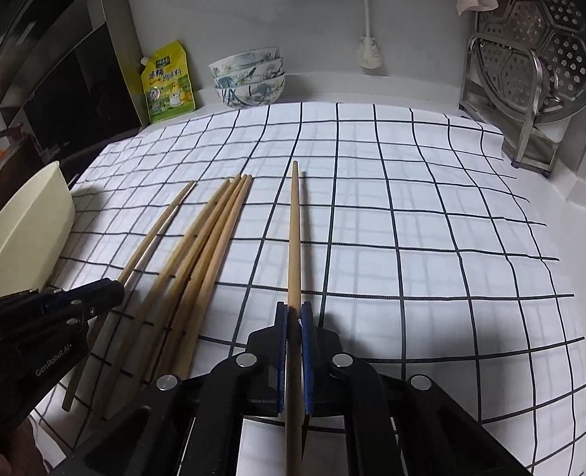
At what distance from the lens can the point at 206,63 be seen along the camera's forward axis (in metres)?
0.40

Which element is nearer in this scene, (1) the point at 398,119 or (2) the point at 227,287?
(2) the point at 227,287

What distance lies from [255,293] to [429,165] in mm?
207

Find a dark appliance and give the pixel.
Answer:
(66, 77)

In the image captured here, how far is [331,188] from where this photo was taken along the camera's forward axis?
0.21m

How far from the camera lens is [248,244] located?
17.9 centimetres

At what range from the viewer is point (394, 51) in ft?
1.09

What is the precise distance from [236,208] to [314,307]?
0.11 m

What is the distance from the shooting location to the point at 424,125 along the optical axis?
253 millimetres

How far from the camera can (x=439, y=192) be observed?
19.4cm

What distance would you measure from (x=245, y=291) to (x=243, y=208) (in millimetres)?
79

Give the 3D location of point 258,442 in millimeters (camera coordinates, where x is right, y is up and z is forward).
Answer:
(-17, -98, 91)

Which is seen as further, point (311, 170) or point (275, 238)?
point (311, 170)

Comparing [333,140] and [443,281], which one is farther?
[333,140]

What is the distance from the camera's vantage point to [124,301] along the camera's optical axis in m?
0.15

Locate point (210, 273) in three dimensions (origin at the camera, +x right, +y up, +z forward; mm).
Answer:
(-55, -23, 159)

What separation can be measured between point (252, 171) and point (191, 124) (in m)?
0.19

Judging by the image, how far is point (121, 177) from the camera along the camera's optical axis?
0.30 metres
